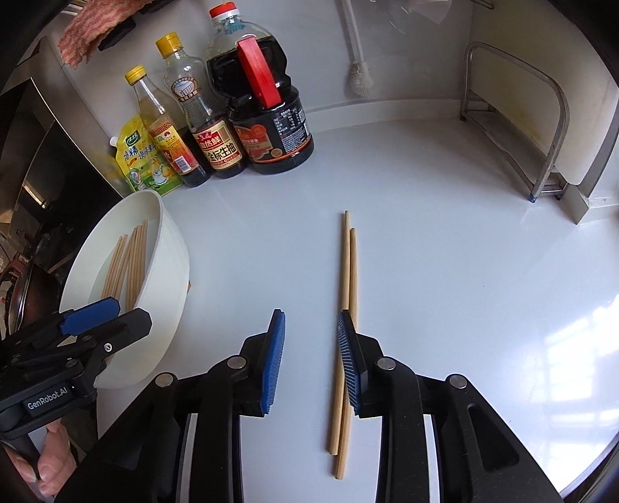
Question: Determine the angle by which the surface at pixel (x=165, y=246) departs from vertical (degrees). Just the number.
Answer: 11

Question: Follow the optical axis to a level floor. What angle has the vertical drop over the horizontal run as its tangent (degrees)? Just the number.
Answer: 55

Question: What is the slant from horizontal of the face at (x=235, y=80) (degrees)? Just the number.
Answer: 88

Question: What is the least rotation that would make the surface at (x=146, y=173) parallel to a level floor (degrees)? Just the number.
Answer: 66

